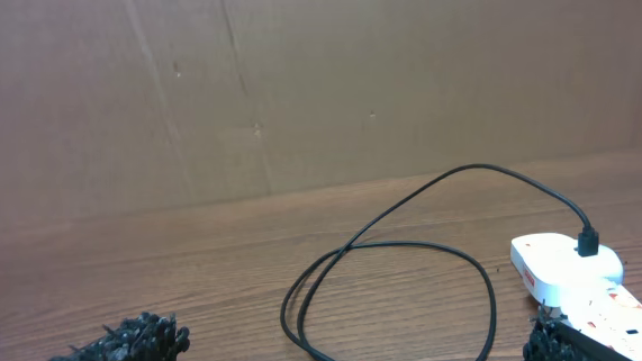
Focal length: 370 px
(1) From the camera, how far is the white adapter at x=555, y=270? Measure in centimeters. Digits only.
Solution: 29.2
(2) Relative to where the hand is now, is the white adapter at x=555, y=270 left or right?
Solution: right
